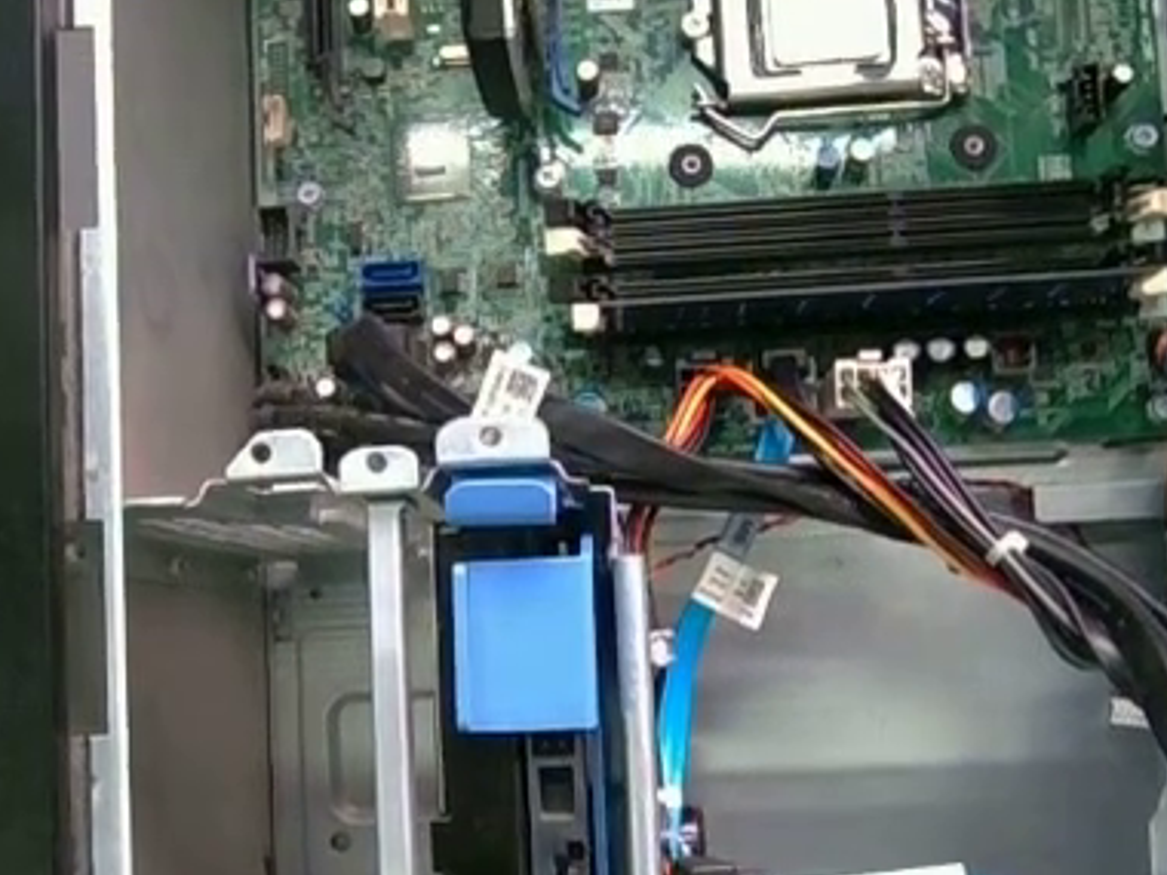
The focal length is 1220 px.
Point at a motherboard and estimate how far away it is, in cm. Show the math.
Location: (652, 96)
Edge pixels: (259, 125), (1165, 125)
Span in pixels = 1165 − 259 = 906 px
Actual span ≈ 24.4 cm
Distance = focal length × actual span / span in pixels = 1220 × 24.4 / 906 = 32.9 cm
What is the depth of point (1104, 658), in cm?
25.2
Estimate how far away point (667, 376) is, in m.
0.325
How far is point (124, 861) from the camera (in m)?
0.178
